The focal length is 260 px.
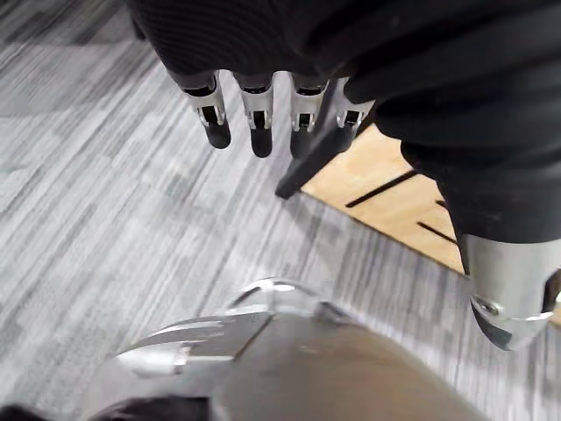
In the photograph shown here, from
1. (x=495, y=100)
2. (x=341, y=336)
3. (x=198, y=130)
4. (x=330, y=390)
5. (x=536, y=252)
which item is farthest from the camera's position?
(x=198, y=130)

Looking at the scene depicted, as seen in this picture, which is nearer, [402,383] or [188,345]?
[402,383]

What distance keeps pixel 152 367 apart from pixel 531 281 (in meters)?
0.231

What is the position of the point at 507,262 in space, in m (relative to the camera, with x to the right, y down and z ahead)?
(0.069, 0.014, 0.083)

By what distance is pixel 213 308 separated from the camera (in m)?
0.576

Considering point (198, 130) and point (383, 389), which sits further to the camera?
point (198, 130)

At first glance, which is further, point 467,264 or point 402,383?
point 402,383

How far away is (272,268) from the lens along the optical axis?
0.629 metres

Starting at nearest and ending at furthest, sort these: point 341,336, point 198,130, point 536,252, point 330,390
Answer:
point 536,252 → point 330,390 → point 341,336 → point 198,130

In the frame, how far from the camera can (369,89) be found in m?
0.066

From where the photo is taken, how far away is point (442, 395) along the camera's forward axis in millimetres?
161

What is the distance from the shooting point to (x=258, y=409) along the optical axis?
0.125 meters

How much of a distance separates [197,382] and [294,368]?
0.195ft

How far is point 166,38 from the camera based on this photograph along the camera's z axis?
69mm

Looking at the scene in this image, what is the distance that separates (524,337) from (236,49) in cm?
14.8

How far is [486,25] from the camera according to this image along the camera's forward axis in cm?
4.4

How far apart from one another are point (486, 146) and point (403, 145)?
0.091ft

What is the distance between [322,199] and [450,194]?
2.157ft

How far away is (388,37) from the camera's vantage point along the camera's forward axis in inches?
2.04

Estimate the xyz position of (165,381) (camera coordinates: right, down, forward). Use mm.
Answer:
(-80, 106, 174)

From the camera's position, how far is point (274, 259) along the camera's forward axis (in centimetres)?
64.0

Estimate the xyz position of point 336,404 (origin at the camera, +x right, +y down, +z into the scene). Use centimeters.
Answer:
(2.3, 8.9, 12.7)

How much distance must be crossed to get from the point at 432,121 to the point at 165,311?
24.43 inches
